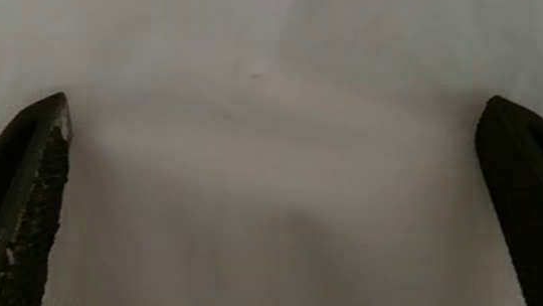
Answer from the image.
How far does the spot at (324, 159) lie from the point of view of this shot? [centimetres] about 13.9 cm
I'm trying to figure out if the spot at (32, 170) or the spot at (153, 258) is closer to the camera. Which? the spot at (32, 170)
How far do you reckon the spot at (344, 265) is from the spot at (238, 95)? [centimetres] about 4.4 cm
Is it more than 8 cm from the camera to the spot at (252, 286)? yep
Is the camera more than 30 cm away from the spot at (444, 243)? nope
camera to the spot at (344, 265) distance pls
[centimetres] about 14.4 cm
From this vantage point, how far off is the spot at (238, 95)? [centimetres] about 13.4 cm
